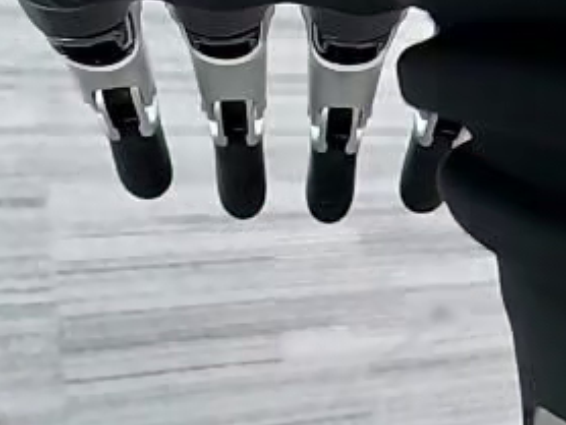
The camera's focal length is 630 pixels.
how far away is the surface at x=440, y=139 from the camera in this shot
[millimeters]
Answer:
157 mm
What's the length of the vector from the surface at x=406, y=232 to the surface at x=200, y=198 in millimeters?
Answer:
227 mm
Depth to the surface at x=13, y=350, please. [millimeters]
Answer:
565 mm
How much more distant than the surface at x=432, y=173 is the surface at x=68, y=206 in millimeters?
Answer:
463 mm
